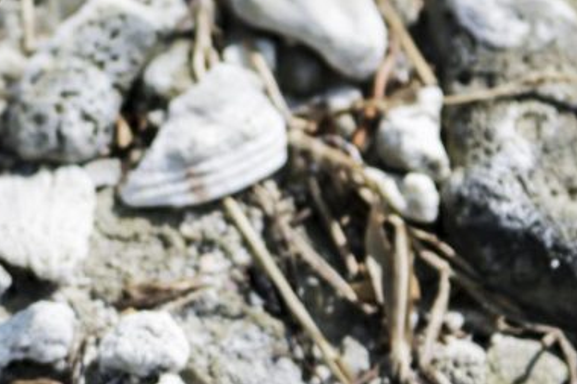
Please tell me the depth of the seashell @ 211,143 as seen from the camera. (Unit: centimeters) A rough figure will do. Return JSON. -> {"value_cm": 31}
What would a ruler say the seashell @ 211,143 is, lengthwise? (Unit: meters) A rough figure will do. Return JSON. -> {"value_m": 0.03}
